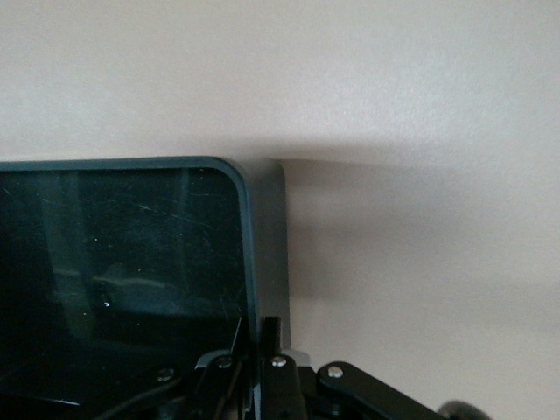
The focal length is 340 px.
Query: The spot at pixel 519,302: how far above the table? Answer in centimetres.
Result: about 0.0 cm
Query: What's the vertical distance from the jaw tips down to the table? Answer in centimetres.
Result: about 8.6 cm
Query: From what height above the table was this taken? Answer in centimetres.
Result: about 22.9 cm
